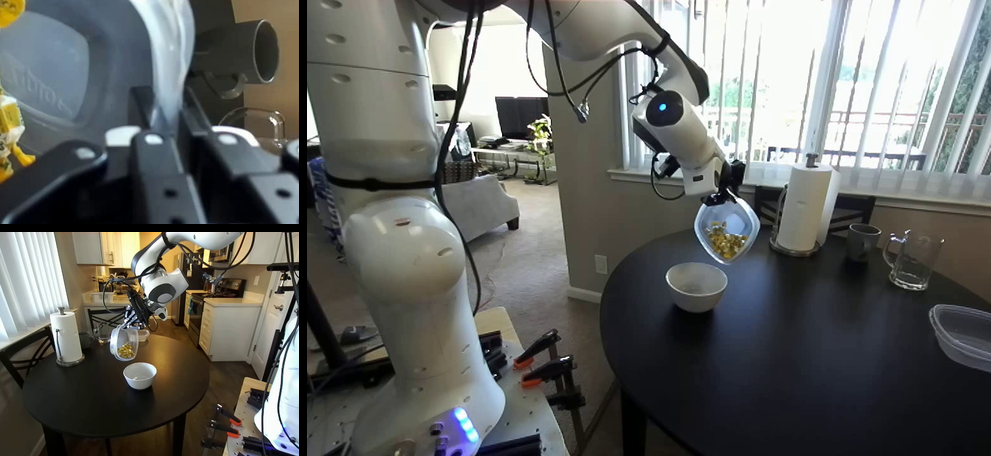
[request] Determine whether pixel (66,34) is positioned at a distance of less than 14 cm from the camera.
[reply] No
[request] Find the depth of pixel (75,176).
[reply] 11.3 cm
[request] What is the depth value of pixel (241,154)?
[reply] 12.8 cm
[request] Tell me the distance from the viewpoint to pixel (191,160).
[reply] 14.8 cm
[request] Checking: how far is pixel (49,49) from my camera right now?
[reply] 20.2 cm
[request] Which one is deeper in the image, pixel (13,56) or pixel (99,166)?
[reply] Pixel (13,56)
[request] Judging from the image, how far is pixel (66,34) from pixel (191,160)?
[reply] 8.3 cm
